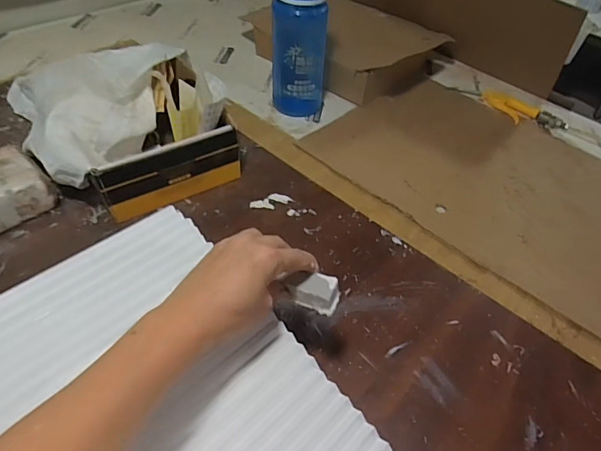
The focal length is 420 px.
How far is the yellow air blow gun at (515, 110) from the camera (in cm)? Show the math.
Edge pixels: (454, 87), (561, 129)
Real size ≈ 25.3 cm
Size in pixels = √((561 - 454)² + (129 - 87)²) = 115 px
Depth = focal length × real size / size in pixels = 420 × 25.3 / 115 = 92.4 cm
